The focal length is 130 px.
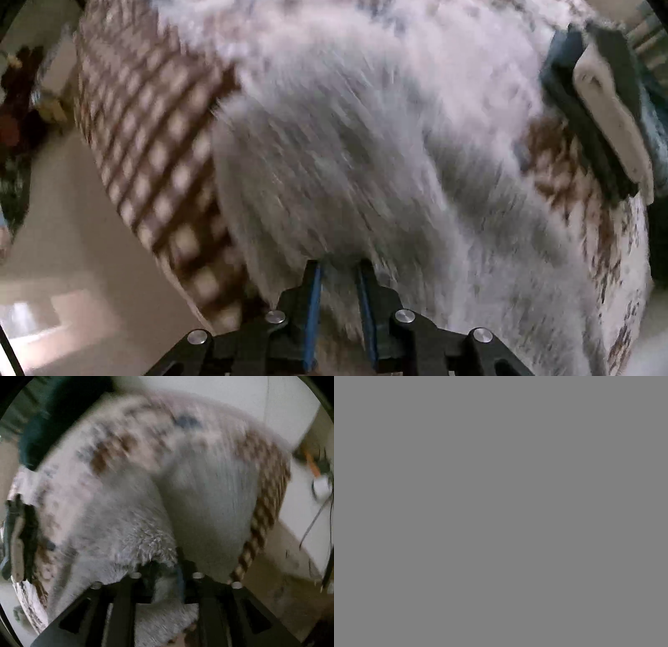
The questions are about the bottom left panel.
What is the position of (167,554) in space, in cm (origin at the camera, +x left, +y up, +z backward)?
(-0.1, -2.9, -9.9)

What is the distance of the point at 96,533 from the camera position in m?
0.116

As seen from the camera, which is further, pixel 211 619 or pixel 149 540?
pixel 149 540

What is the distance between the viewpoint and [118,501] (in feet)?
0.378

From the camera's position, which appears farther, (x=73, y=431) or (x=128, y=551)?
(x=73, y=431)

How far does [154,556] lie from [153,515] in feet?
0.116

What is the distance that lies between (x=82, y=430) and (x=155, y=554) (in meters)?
0.219

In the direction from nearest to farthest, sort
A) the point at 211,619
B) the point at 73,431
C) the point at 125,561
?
the point at 211,619, the point at 125,561, the point at 73,431

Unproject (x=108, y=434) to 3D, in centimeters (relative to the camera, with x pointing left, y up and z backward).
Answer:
(7.5, 10.8, -12.9)

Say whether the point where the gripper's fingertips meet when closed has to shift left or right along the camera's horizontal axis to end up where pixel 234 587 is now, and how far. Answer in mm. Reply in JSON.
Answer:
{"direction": "right", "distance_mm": 37}

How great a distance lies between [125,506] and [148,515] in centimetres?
2.4

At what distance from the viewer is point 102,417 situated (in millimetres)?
137

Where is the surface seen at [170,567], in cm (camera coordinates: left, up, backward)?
(-0.4, -4.1, -9.9)

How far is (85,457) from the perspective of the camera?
5.04 inches

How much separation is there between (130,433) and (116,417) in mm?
49

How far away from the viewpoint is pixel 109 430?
0.130 meters

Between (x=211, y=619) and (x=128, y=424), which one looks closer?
(x=211, y=619)

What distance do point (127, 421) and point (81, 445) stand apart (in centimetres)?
7.5

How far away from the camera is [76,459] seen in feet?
0.426

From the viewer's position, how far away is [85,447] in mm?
131

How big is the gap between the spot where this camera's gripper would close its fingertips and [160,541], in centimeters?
3.1

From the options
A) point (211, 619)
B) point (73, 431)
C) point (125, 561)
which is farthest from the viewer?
point (73, 431)

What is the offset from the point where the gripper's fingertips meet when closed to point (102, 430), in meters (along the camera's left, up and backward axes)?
(0.090, 0.159, -0.002)

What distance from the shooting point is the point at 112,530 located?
11.1cm

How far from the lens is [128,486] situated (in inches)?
4.65

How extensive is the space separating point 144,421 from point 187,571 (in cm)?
17.1
